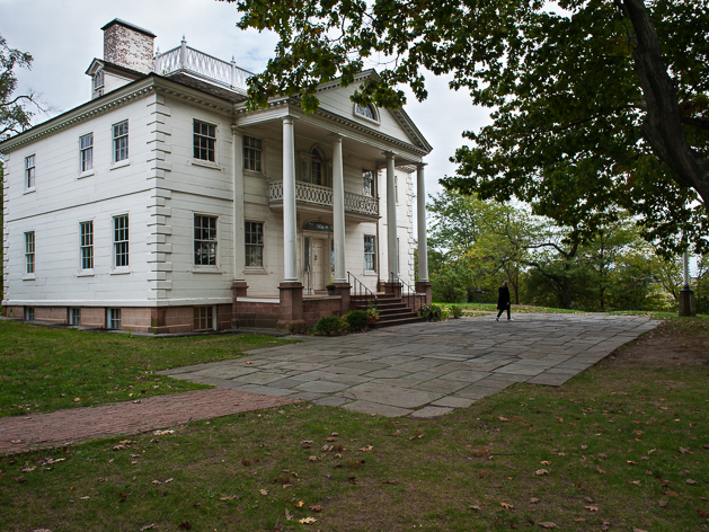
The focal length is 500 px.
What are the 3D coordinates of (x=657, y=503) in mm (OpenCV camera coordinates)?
(2019, 1580, 3271)

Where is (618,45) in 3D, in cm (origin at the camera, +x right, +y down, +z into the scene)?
(447, -373, 833)

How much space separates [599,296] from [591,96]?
29946 mm

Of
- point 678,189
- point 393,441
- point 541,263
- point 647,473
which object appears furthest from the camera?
point 541,263

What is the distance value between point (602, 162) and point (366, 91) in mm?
5709

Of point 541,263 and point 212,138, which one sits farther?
point 541,263

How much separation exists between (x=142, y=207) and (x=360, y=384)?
10.7 metres

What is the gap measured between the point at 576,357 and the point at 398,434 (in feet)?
19.6

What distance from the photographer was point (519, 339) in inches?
488

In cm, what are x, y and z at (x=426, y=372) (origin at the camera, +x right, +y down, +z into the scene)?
(119, 175, 813)

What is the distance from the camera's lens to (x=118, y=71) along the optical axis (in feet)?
58.2

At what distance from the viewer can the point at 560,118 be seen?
37.0 ft

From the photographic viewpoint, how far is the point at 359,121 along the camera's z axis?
1909 cm

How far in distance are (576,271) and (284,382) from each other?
101 feet

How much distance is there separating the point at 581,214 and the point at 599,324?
16.4 ft

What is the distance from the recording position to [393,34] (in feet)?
30.7

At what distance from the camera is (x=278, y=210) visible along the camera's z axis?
17.8 metres

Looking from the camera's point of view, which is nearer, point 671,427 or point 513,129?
point 671,427

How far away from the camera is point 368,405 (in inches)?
237

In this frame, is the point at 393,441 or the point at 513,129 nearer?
the point at 393,441

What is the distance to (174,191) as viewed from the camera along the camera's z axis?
49.1 feet

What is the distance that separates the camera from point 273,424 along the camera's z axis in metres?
5.12

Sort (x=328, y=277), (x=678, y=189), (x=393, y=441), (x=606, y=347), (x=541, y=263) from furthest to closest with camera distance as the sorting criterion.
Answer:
(x=541, y=263) → (x=328, y=277) → (x=678, y=189) → (x=606, y=347) → (x=393, y=441)
